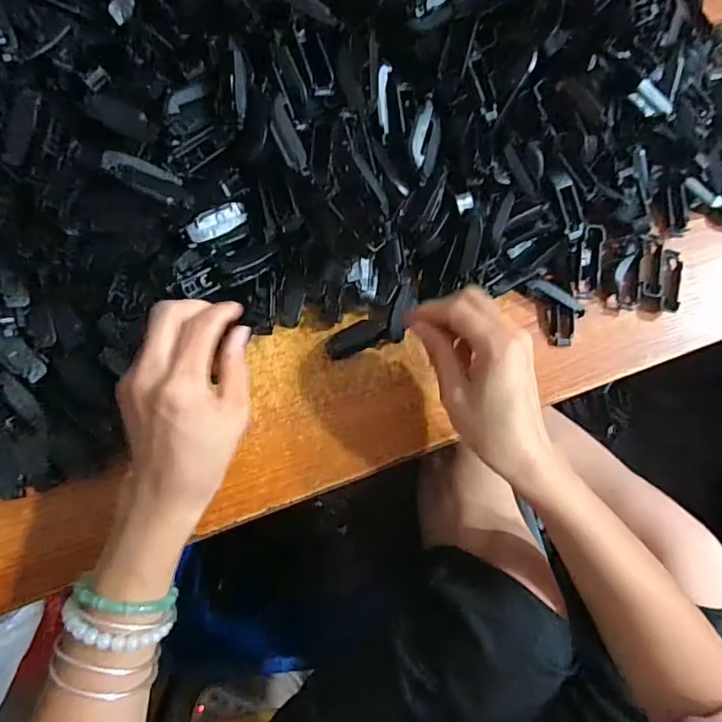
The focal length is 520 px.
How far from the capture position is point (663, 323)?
43.0 cm

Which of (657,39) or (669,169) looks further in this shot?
(669,169)

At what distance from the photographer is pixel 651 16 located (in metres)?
0.391

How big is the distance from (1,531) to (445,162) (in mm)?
405

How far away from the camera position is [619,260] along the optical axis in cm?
42.0

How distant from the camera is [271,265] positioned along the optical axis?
14.93 inches

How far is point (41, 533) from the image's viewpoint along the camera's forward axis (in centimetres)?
36.5

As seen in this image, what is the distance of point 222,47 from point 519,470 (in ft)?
1.061

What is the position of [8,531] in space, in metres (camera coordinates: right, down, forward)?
(-0.242, 0.116, 0.360)

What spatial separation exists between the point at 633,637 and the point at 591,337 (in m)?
0.214

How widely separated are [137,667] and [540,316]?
367 millimetres

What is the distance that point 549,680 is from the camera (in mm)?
343

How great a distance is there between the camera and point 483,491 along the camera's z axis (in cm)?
42.5

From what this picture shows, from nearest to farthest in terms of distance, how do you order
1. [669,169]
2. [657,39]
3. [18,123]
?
[18,123], [657,39], [669,169]

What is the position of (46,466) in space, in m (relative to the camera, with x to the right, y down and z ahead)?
(-0.216, 0.072, 0.358)

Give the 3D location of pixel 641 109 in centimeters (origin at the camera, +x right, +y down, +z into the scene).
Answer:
(21.7, -19.5, 39.7)

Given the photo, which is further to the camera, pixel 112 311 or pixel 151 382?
pixel 112 311

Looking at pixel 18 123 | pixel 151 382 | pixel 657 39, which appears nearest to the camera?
pixel 151 382

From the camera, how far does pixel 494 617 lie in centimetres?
34.4

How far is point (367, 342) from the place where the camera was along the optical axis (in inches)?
16.02

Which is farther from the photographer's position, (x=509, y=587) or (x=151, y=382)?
(x=509, y=587)

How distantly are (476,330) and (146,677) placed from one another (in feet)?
0.935

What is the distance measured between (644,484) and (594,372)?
0.138 meters
